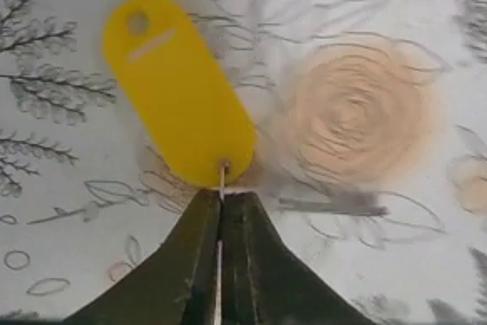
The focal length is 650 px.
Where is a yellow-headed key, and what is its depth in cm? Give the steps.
Pixel: (178, 87)
Opposite edges: (124, 0), (232, 180)
Span in the image = √((232 − 124)² + (180 − 0)²) = 210 px
True span ≈ 5.2 cm
Depth = focal length × true span / span in the image = 650 × 5.2 / 210 = 16.1 cm
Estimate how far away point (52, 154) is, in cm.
16.4
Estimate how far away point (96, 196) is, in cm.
16.9
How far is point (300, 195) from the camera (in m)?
0.173
